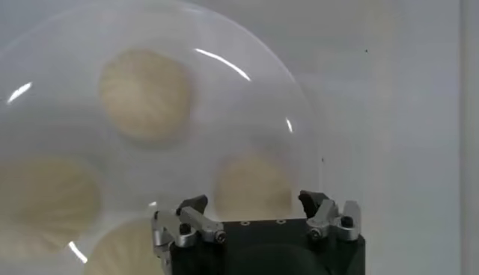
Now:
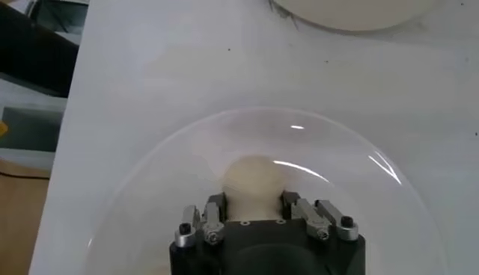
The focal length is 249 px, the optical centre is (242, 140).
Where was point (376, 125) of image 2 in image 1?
[279, 36]
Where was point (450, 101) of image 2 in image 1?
[350, 20]
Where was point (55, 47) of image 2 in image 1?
out of view
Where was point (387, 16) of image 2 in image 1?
out of view
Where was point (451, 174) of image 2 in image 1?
[343, 86]
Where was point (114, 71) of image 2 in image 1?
out of view
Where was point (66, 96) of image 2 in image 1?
out of view
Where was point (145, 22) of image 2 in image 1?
out of view
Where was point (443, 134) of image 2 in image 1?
[340, 50]
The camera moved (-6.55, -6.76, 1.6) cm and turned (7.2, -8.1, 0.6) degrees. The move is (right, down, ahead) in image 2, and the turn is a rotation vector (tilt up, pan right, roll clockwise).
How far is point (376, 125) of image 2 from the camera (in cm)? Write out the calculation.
Same point in image 1: (279, 36)
Lens distortion: small
Without the rotation = (279, 36) rotated by (-7.2, 8.1, -0.6) degrees = (313, 68)
Parallax in x = 313 - 376 = -63 px
Pixels from centre = 313 - 242 = 71 px
Depth = (focal length * move right - pixels from centre * move ahead) / parallax = (249 * (-6.55) - 71 * 1.6) / (-63) = (-1630.95 - 113.6) / (-63) = -1744.55 / (-63) = 27.7 cm
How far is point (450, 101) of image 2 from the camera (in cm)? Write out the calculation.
Same point in image 1: (350, 20)
Lens distortion: small
Without the rotation = (350, 20) rotated by (-7.2, 8.1, -0.6) degrees = (386, 48)
Parallax in x = 386 - 450 = -64 px
Pixels from centre = 386 - 242 = 144 px
Depth = (focal length * move right - pixels from centre * move ahead) / parallax = (249 * (-6.55) - 144 * 1.6) / (-64) = (-1630.95 - 230.4) / (-64) = -1861.35 / (-64) = 29.1 cm
